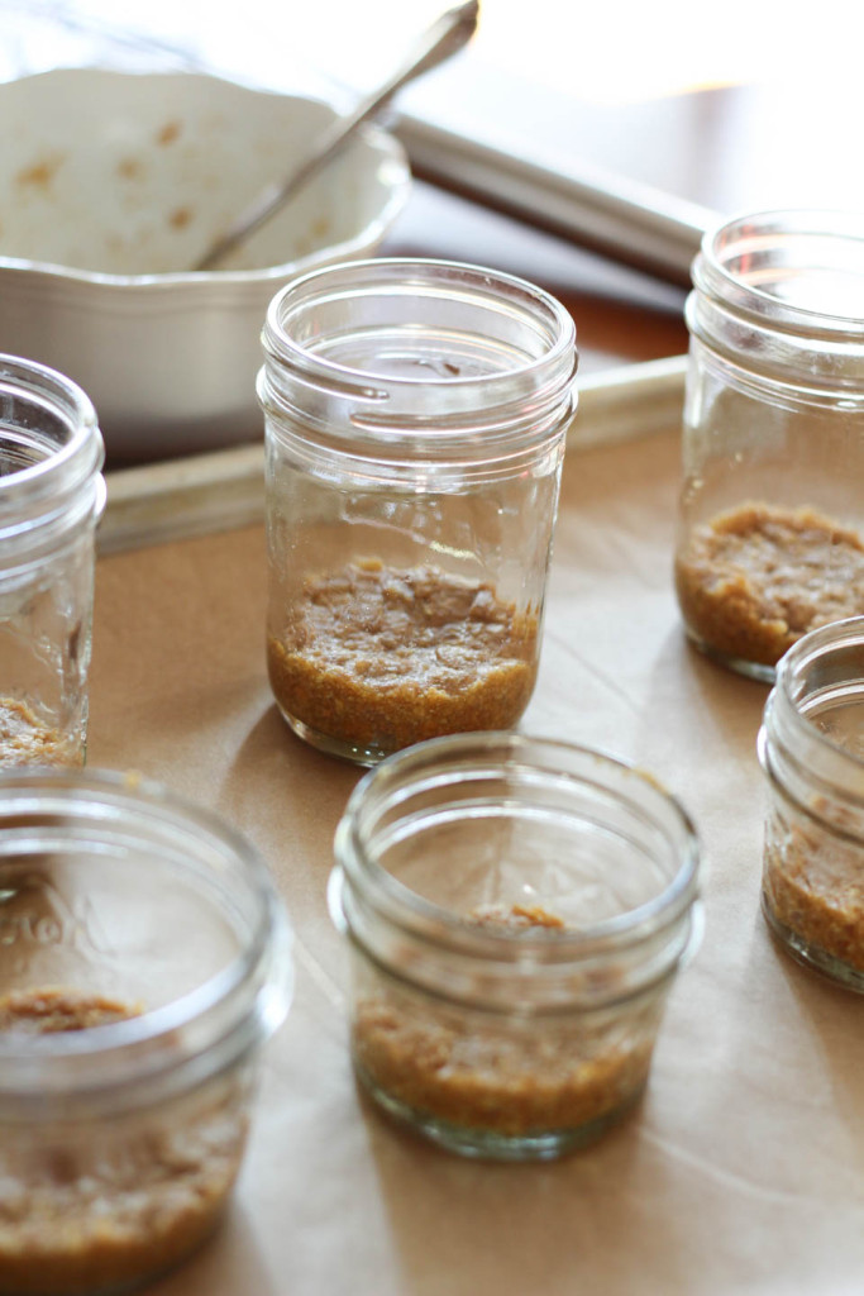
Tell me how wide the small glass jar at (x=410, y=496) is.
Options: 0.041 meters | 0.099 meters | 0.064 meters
0.064 meters

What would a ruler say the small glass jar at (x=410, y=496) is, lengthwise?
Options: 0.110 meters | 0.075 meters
0.110 meters

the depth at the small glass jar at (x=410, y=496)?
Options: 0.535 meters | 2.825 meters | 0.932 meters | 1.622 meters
0.535 meters

